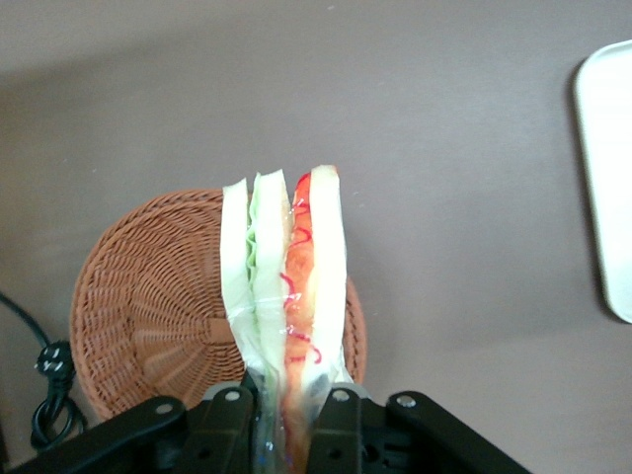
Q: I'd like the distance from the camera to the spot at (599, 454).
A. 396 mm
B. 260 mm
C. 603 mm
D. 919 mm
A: A
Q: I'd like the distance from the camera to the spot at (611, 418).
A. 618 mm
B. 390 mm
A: B
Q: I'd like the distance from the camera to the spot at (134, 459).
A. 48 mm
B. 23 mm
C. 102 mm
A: C
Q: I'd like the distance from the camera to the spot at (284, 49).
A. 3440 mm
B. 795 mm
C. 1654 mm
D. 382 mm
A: D
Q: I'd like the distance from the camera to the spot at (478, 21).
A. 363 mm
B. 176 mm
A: A
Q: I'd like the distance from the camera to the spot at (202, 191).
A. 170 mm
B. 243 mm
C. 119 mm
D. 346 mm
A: D
